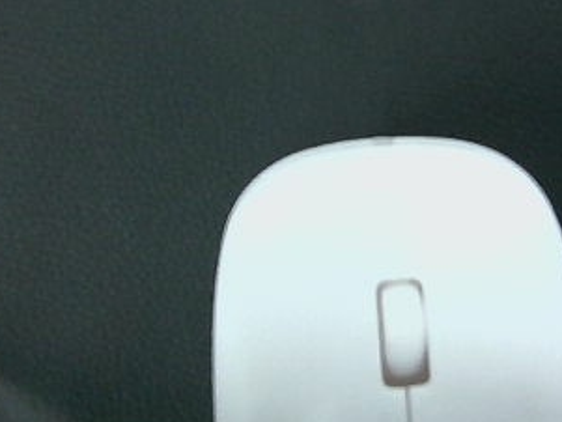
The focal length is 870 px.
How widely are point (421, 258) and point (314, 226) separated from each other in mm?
17

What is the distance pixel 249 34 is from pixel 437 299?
72 millimetres

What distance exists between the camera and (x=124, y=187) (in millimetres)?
181

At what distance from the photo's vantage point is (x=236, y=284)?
0.445 feet

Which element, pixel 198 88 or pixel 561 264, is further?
pixel 198 88

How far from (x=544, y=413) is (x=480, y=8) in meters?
0.08

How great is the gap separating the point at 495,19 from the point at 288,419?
9.2cm

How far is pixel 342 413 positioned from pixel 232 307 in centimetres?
2.4

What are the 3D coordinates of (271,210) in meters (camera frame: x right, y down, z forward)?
(-0.001, 0.000, 0.137)

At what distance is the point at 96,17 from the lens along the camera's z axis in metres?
0.18

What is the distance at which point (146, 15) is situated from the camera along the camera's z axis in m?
0.18

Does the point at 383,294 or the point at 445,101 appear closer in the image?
the point at 383,294

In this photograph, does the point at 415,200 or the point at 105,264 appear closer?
the point at 415,200

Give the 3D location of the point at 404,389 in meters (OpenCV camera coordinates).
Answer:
(0.019, 0.028, 0.135)

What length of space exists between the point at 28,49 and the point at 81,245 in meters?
0.04

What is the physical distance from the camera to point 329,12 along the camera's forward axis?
176 millimetres

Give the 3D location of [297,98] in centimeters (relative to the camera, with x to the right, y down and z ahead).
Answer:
(0.3, -2.3, 17.8)

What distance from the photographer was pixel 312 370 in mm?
135

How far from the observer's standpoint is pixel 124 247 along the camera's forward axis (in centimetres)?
18.2

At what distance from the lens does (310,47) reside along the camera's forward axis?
0.580 ft

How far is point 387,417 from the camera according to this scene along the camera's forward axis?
13.5cm
